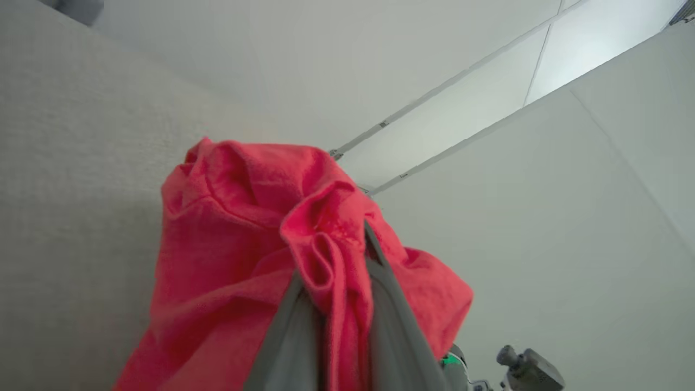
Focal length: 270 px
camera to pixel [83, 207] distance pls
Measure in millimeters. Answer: approximately 177 mm
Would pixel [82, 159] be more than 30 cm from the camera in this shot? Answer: no
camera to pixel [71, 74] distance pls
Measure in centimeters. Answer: approximately 21.1 cm
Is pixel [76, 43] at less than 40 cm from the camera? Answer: yes
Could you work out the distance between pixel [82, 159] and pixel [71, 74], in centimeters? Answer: approximately 8.8 cm
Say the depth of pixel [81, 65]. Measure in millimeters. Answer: approximately 223 mm
